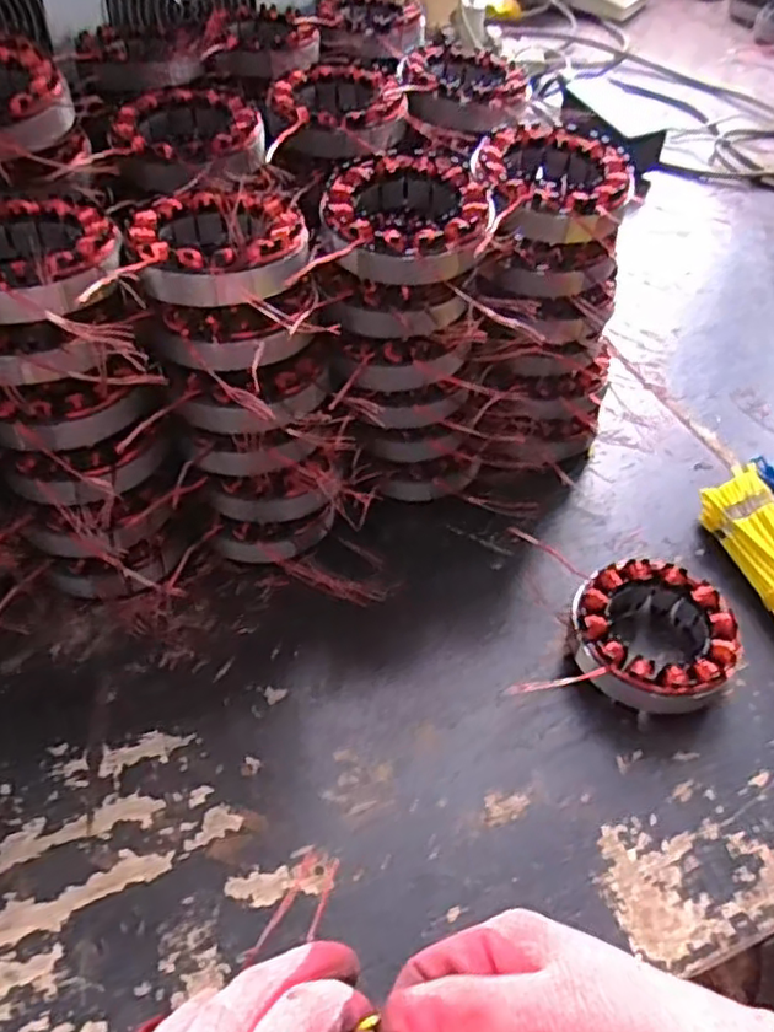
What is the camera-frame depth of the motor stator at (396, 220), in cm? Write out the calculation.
Edges: (320, 214), (493, 214)
Actual size parallel to the image plane ≈ 9.1 cm
Size in pixels = 493 - 320 = 173 px
Focal length ≈ 800 px
Distance from the camera = focal length × actual size / size in pixels = 800 × 9.1 / 173 = 42.1 cm
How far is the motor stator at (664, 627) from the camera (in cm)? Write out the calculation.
Edges: (566, 642), (741, 642)
Actual size parallel to the image plane ≈ 9.6 cm
Size in pixels = 741 - 566 = 175 px
Distance from the camera = focal length × actual size / size in pixels = 800 × 9.6 / 175 = 43.9 cm
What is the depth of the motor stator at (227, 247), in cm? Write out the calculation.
Edges: (128, 255), (309, 232)
Actual size parallel to the image plane ≈ 9.0 cm
Size in pixels = √((309 - 128)² + (255 - 232)²) = 182 px
Distance from the camera = focal length × actual size / size in pixels = 800 × 9.0 / 182 = 39.6 cm
